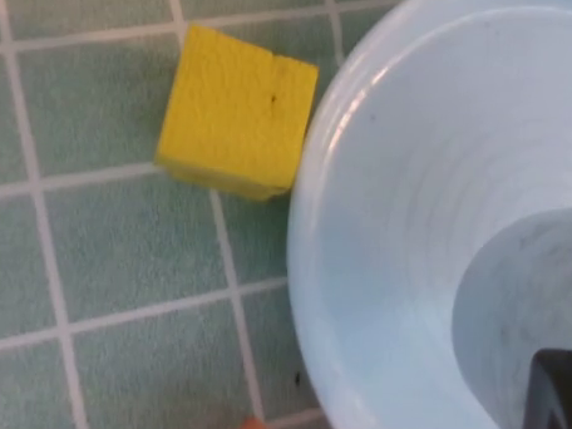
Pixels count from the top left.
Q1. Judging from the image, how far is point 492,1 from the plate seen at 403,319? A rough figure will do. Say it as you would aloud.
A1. one hundred eleven millimetres

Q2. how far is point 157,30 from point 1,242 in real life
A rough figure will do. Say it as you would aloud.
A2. eighty millimetres

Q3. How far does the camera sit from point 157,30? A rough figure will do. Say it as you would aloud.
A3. two hundred forty-one millimetres

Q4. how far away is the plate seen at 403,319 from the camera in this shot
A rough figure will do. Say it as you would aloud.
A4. two hundred forty-four millimetres

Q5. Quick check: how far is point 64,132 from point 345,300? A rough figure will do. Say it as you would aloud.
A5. one hundred millimetres

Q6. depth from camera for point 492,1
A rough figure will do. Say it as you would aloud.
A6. two hundred fifty-seven millimetres

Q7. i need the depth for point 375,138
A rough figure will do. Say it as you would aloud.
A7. two hundred forty-eight millimetres

